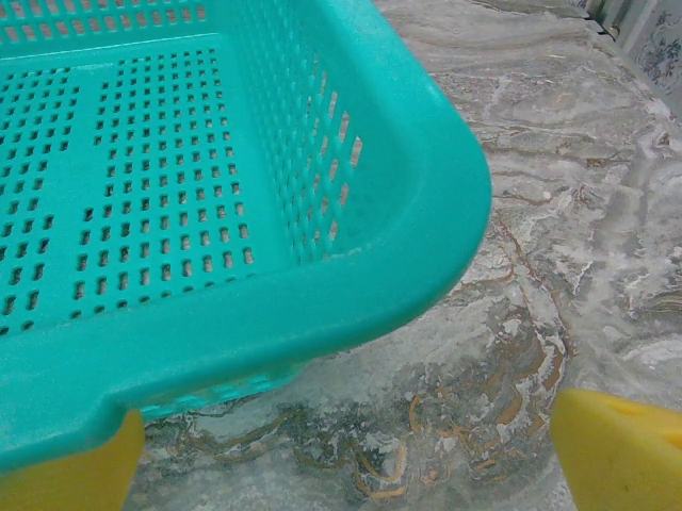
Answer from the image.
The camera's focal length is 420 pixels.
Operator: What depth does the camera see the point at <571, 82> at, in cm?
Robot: The camera is 28.6 cm from the point at <571, 82>.
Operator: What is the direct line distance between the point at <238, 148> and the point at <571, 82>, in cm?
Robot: Somewhere around 23.2 cm.
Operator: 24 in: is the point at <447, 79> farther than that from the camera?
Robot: no
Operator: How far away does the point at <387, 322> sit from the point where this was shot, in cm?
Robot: It's roughly 7.1 cm from the lens.
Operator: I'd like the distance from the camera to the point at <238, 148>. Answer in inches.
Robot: It's about 9.1 in away.
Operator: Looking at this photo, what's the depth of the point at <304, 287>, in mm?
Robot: Close to 73 mm.
